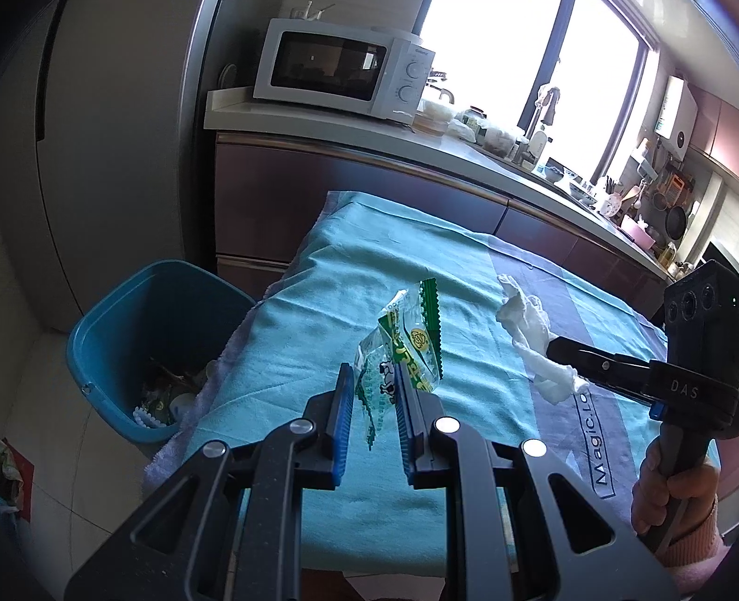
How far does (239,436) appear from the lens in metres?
0.140

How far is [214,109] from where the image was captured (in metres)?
0.415

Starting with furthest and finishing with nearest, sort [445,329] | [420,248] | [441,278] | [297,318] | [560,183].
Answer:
[560,183], [420,248], [441,278], [445,329], [297,318]

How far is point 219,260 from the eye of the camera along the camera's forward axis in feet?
2.151

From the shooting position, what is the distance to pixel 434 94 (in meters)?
0.827

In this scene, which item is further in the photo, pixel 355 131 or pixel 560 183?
pixel 560 183

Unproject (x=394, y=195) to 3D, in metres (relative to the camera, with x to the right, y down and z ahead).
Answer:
(0.055, -0.230, 0.602)

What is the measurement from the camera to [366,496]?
13.3 cm

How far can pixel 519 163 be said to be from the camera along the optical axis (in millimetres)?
1014

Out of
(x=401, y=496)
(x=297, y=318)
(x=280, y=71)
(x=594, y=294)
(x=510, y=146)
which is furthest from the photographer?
(x=510, y=146)

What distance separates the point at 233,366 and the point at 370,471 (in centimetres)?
11.5

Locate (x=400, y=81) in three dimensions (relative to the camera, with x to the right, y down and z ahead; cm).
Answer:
(7.6, -55.6, 57.3)

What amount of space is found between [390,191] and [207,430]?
57.2cm

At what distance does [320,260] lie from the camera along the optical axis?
0.885ft

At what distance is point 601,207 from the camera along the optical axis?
111.6 cm

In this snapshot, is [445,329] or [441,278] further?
[441,278]

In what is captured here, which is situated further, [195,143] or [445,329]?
[195,143]

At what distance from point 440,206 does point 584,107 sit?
1361 millimetres

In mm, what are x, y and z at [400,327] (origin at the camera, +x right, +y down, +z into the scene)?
(13, 11, 120)

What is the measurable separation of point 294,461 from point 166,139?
560mm

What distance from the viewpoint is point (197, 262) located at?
1.986 ft
